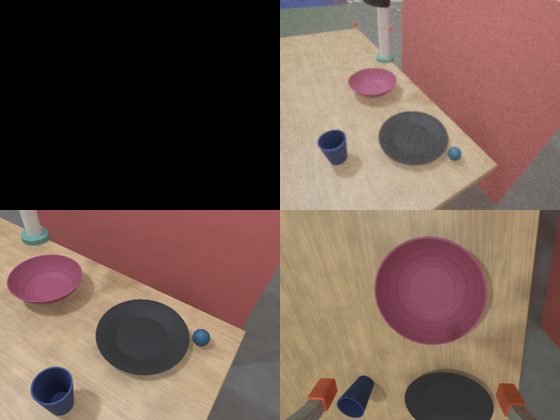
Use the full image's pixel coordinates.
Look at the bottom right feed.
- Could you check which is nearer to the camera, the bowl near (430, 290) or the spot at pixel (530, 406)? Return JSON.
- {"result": "bowl near (430, 290)"}
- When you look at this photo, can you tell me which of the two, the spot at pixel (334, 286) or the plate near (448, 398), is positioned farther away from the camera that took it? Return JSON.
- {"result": "plate near (448, 398)"}
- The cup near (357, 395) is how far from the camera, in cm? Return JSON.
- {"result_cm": 40.8}
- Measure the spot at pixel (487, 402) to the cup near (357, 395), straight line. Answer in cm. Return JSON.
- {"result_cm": 30.0}
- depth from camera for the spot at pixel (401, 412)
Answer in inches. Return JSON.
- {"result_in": 19.9}
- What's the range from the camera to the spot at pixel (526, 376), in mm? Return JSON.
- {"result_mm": 1227}
